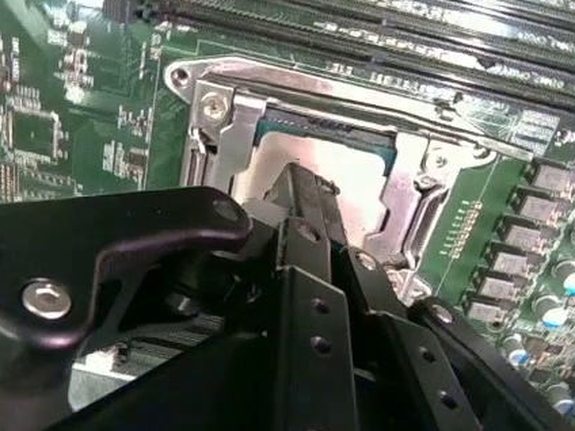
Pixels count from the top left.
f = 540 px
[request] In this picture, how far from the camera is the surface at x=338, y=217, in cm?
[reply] about 14.3 centimeters
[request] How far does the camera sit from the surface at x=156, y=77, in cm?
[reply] about 16.4 centimeters
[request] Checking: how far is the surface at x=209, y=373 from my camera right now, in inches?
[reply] about 3.0 inches
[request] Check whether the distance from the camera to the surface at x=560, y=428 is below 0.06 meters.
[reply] no
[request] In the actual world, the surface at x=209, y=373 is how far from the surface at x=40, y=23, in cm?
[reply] about 13.0 centimeters
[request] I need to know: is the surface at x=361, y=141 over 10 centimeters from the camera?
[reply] yes
